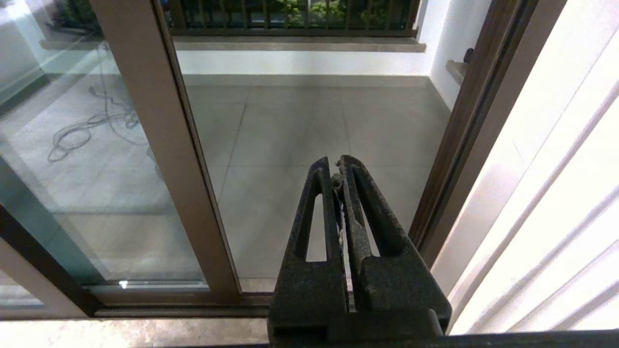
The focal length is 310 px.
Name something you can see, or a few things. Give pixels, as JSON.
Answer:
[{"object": "curtain", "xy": [556, 194]}]

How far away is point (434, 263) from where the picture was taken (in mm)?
854
